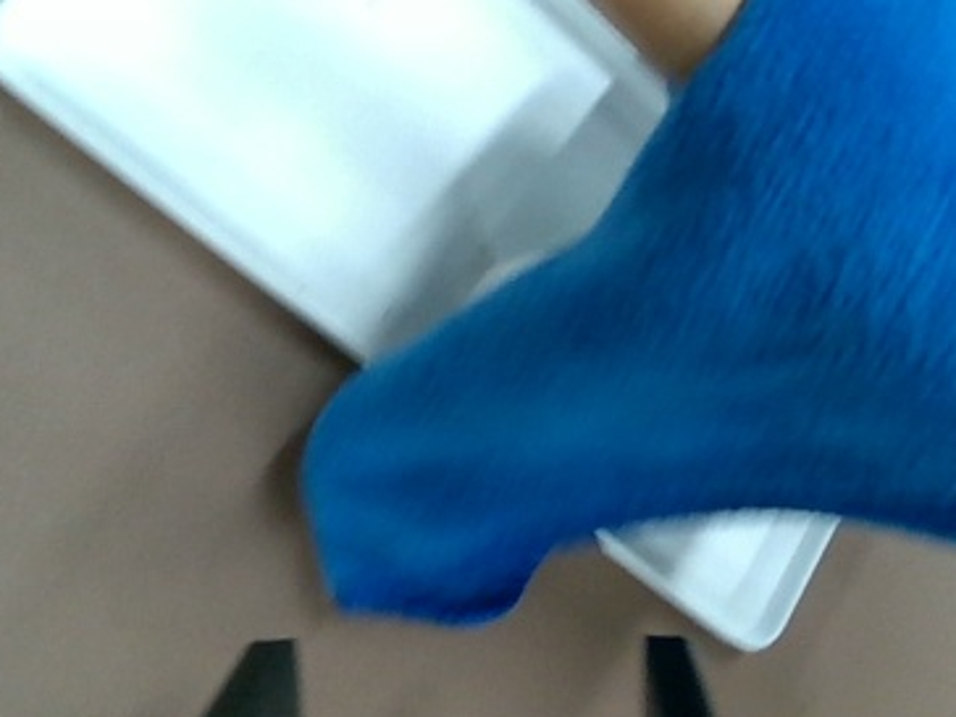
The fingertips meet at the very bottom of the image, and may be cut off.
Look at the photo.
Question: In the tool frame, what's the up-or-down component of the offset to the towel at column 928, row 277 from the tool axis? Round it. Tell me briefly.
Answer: Looks like 7 cm up.

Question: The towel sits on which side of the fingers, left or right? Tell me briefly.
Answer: For the towel, it's right.

